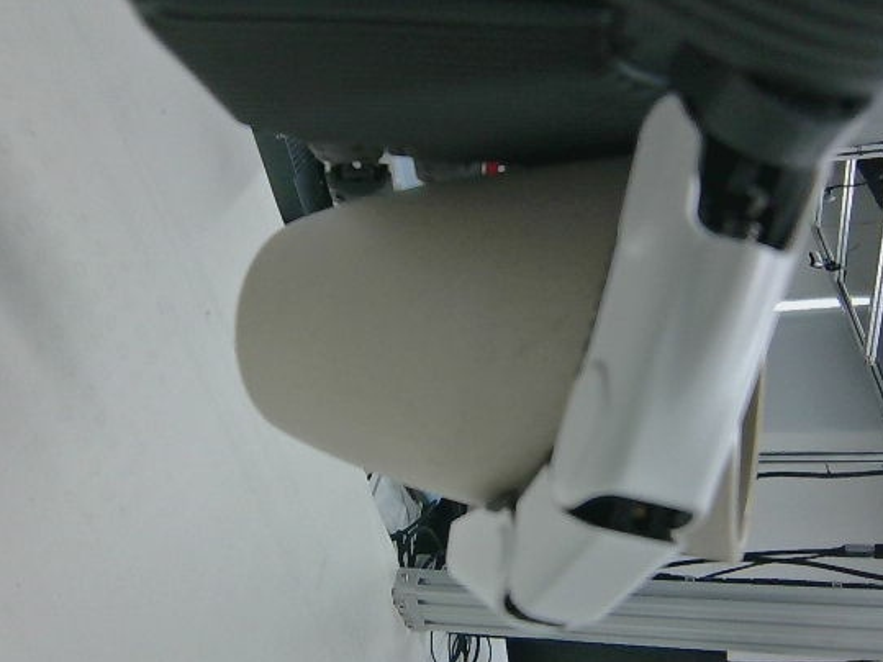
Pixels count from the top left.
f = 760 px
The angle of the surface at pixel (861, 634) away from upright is 6 deg.
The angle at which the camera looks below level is 17 deg.
